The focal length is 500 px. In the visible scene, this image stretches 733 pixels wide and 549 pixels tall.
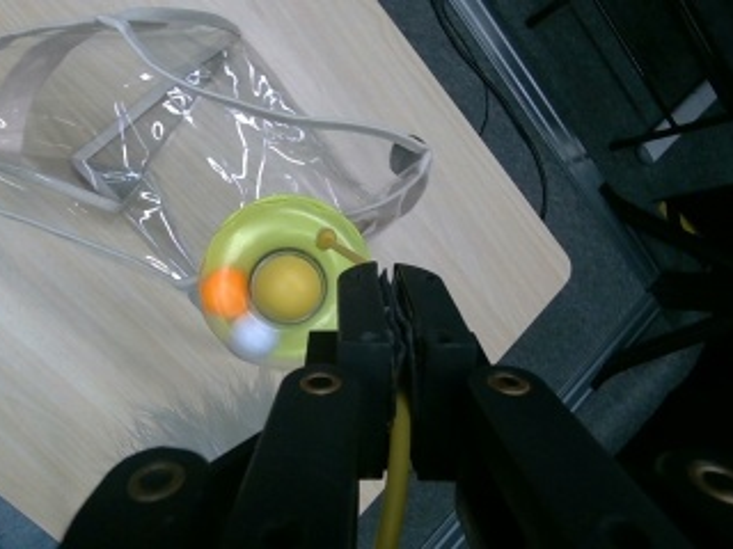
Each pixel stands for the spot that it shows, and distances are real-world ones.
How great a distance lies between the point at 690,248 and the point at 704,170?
0.40 m

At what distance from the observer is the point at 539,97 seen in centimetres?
138.5

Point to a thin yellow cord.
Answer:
[392,456]

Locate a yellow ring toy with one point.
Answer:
(276,284)

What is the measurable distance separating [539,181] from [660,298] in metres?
0.53

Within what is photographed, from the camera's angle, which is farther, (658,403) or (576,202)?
(658,403)

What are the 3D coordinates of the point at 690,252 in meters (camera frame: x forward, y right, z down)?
(1.371, 0.869, -0.059)

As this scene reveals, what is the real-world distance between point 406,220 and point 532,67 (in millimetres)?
1041

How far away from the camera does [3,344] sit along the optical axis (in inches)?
16.79

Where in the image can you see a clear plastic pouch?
[120, 113]

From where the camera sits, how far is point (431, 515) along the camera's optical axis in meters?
1.35

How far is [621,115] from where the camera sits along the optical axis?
4.865 feet

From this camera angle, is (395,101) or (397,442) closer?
(397,442)

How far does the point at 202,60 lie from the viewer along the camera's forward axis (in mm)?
476

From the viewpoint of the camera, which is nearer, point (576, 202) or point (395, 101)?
point (395, 101)

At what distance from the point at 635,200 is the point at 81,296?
1.52 m

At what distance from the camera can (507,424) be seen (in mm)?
65

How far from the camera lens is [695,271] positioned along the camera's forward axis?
1.58 m

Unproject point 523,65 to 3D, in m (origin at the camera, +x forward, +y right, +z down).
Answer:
(1.365, 0.424, -0.568)

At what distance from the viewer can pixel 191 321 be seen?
18.96 inches
